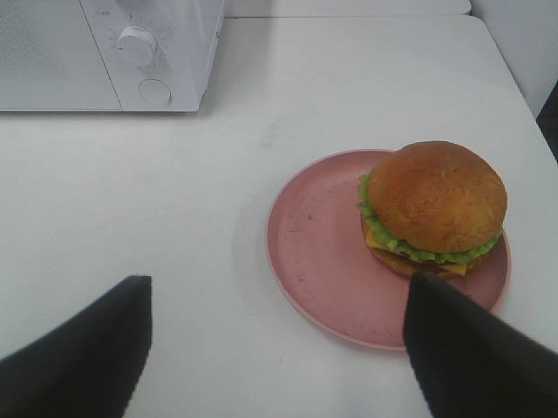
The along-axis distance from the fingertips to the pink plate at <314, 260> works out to 246 millimeters.
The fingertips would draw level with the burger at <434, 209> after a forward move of 193 millimeters.
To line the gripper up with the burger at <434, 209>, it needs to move 119 millimeters to the right.
